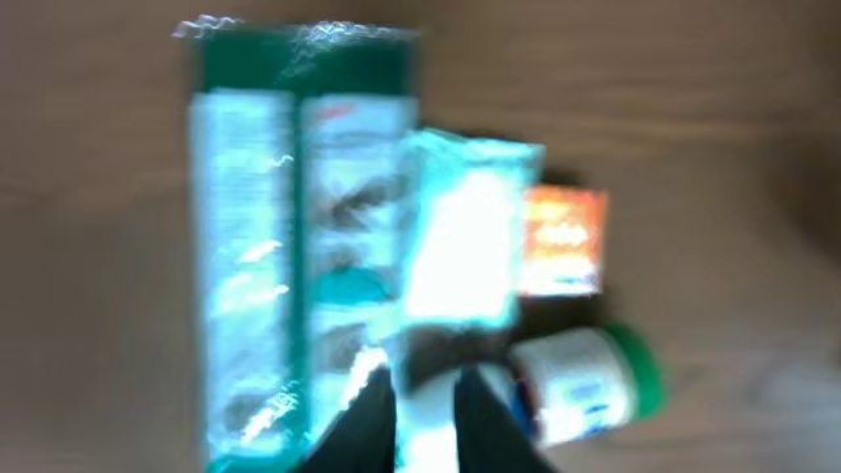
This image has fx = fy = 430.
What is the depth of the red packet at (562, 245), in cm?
29.6
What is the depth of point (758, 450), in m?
0.367
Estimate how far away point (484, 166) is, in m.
0.285
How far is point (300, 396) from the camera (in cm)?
28.7
